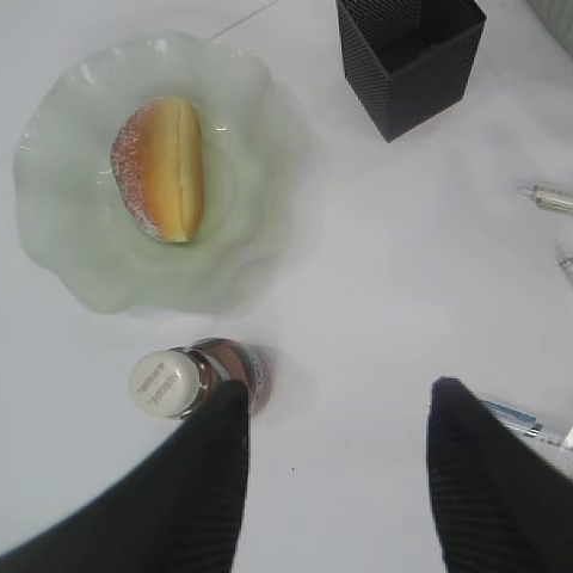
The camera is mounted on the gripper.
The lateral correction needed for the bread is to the left.
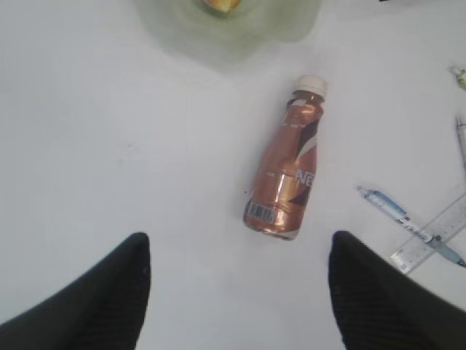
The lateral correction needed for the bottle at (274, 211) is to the right.
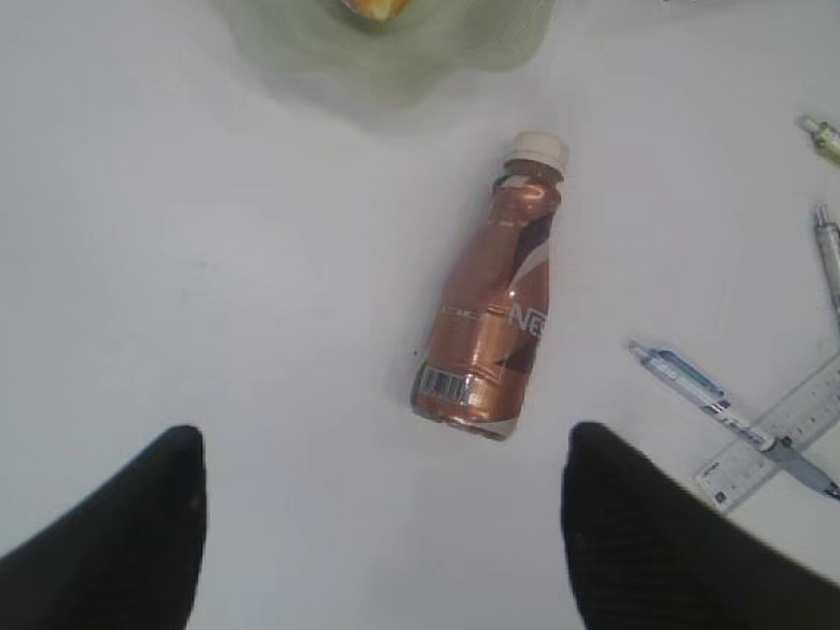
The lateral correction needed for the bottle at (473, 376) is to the right.
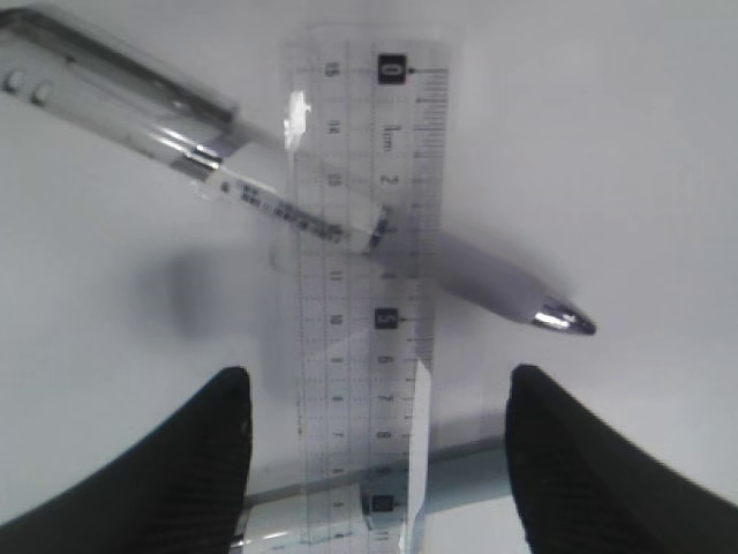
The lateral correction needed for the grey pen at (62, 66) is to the left.
